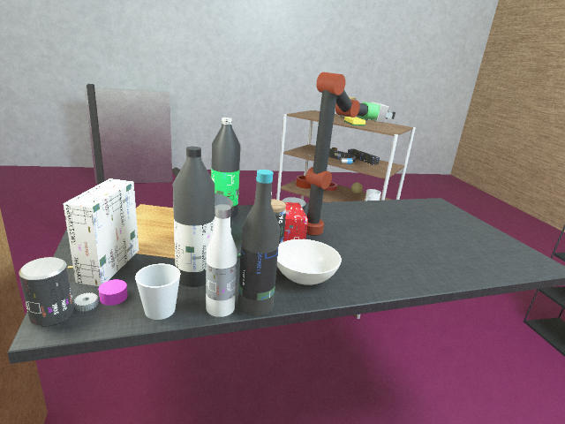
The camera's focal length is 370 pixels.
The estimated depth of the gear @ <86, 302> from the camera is 74.1 centimetres.
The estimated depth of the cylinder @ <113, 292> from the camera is 75.8 centimetres.
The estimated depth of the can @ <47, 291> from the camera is 66.2 centimetres.
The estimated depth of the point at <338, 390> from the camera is 163.8 centimetres.
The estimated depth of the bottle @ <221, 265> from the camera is 71.0 centimetres.
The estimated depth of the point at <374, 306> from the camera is 85.3 centimetres.
